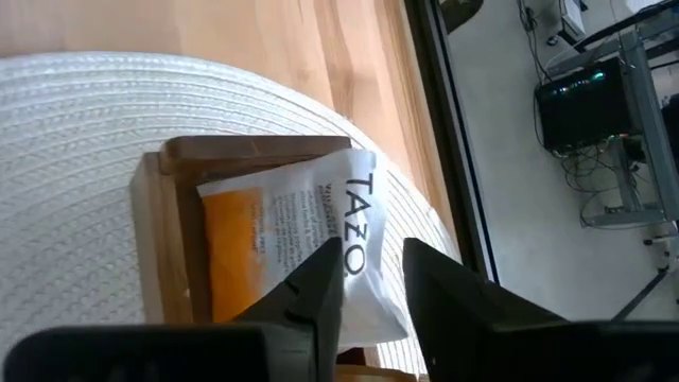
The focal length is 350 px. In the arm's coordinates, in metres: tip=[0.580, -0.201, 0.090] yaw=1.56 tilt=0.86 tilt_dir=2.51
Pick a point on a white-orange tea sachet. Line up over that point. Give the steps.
White-orange tea sachet: at (281, 249)
Spot straight below the gripper: (375, 252)
Error right in the image ≈ -0.027 m
Error up in the image ≈ 0.000 m
Image right, in the arm's axes = (cos(yaw), sin(yaw)) = (cos(1.56), sin(1.56)) = (0.011, 1.000)
Image up, in the arm's axes = (-sin(yaw), cos(yaw)) = (-1.000, 0.011)
Move = error right × image right + error up × image up = -0.027 × (0.011, 1.000) + 0.000 × (-1.000, 0.011) = (0.000, -0.027) m
New position = tip + move = (0.580, -0.201) + (0.000, -0.027) = (0.580, -0.228) m
Length of the move = √(0.000² + (-0.027)²) = 0.027 m
Lined up before the move (within 0.02 m)? 0.027 ≥ 0.02, so no
